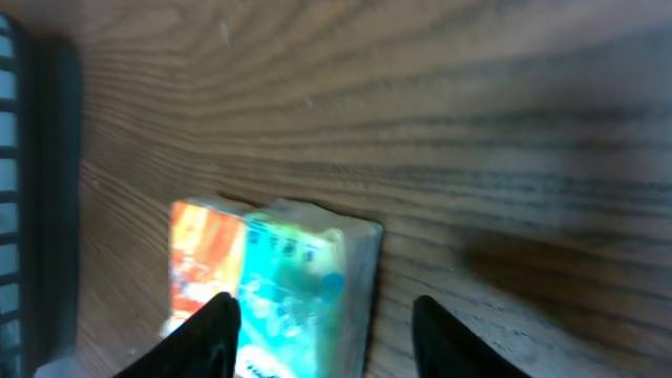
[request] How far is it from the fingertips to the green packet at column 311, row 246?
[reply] 2.3cm
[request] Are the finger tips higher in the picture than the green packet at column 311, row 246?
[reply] no
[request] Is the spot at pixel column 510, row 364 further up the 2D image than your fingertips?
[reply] no
